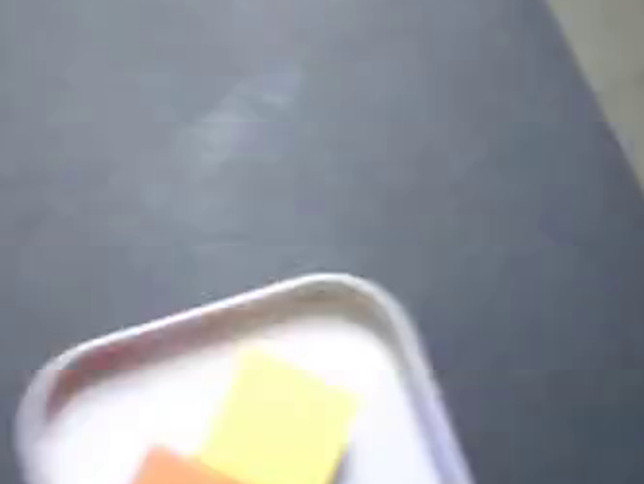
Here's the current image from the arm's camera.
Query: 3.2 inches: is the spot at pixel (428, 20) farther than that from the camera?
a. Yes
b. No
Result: a
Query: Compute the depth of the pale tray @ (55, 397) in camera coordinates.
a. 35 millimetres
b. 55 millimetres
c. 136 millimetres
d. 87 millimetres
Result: c
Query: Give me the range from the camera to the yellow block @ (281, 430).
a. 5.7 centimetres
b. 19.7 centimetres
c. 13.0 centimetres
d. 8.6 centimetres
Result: c
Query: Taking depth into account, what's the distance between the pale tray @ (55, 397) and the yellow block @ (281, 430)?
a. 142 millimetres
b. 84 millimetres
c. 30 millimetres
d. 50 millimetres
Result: d
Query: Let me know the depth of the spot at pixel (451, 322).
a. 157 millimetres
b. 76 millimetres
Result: a
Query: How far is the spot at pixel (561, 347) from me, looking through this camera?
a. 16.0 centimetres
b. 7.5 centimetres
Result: a
